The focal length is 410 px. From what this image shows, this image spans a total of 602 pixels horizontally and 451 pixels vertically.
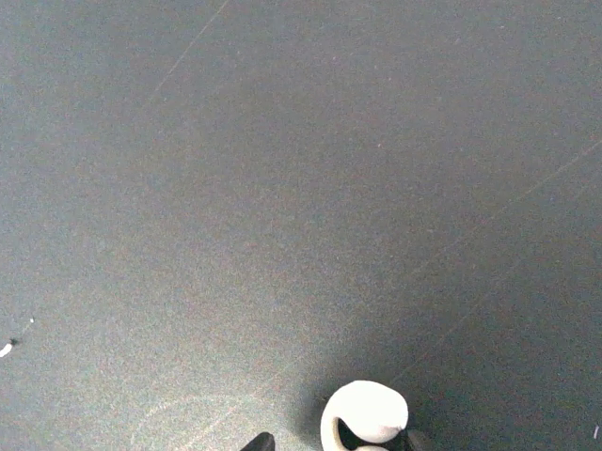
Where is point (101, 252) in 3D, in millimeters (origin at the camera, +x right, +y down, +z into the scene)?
(-72, 10, 151)

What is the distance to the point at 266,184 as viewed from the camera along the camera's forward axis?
5.44 inches

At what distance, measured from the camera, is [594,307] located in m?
0.102

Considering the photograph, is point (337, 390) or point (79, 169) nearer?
point (337, 390)

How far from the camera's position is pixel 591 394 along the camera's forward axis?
0.323 ft

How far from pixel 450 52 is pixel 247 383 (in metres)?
0.124

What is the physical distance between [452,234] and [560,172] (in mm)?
35

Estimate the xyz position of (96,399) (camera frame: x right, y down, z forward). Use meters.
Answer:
(-0.068, 0.058, 0.139)

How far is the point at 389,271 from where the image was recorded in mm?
120

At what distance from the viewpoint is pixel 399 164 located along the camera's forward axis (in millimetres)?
126

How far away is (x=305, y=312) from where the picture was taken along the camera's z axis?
125mm

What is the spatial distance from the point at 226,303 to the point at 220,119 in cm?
6.5

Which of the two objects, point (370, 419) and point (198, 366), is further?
point (198, 366)

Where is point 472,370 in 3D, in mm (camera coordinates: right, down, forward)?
(47, 40, 108)

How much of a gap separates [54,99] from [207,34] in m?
0.071

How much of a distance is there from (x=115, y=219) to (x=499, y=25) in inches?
5.83

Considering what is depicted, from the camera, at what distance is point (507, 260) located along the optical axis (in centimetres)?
11.1

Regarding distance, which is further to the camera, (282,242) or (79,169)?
(79,169)

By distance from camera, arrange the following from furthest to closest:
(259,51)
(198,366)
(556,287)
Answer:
(259,51)
(198,366)
(556,287)

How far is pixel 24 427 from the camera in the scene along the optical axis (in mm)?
144

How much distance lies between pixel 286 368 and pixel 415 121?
8.7 cm

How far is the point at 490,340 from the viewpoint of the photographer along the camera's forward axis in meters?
0.108

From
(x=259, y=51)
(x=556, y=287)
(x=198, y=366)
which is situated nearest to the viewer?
(x=556, y=287)
